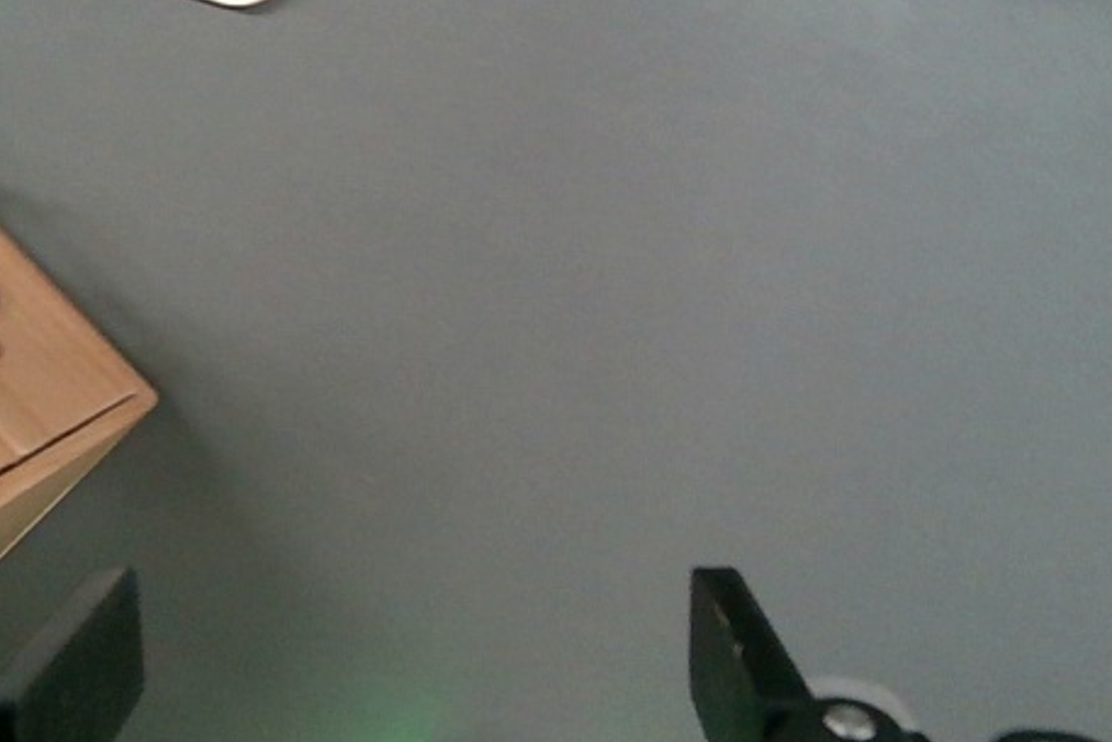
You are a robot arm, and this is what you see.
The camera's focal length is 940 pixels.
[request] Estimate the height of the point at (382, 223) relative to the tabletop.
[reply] 0 centimetres
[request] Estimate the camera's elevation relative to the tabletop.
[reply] 66 centimetres
